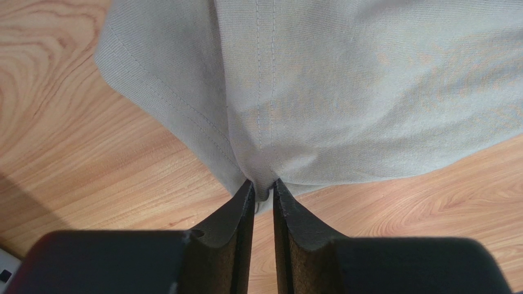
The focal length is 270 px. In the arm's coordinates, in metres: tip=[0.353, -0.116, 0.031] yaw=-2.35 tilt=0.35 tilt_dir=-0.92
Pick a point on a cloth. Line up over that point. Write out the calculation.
Cloth: pixel (318, 93)
Where the gripper would land: (263, 173)
Error right in the picture ~ 0.031 m
Error up in the picture ~ 0.046 m
Picture right, in the arm's axes = (cos(yaw), sin(yaw)) = (cos(-2.35), sin(-2.35)) = (-0.703, -0.711)
Picture up, in the arm's axes = (-sin(yaw), cos(yaw)) = (0.711, -0.703)
Move = error right * picture right + error up * picture up = 0.031 * (-0.703, -0.711) + 0.046 * (0.711, -0.703) = (0.011, -0.054) m
New position = tip + move = (0.353, -0.116) + (0.011, -0.054) = (0.364, -0.170) m
Length of the move = sqrt(0.011**2 + (-0.054)**2) = 0.055 m
Lined up before moving (within 0.02 m)? 0.055 >= 0.02, so no
